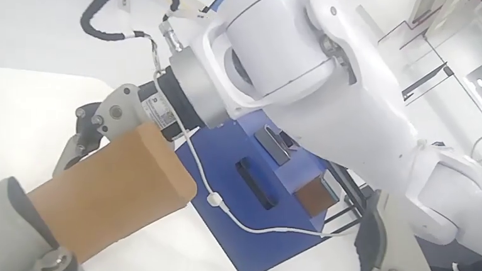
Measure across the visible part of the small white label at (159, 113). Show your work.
Physical size: about 2.9 cm
Edge pixels: (150, 97), (167, 126)
Size in pixels = sqrt((167 - 150)^2 + (126 - 97)^2) = 34 px
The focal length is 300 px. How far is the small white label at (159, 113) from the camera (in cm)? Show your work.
Distance from the camera = focal length * physical size / size in pixels = 300 * 2.9 / 34 = 25.6 cm
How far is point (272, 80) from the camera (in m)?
0.24
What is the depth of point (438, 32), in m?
5.92
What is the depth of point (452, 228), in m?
0.33
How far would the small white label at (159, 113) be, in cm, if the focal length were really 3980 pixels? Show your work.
Distance from the camera = focal length * physical size / size in pixels = 3980 * 2.9 / 34 = 339.5 cm
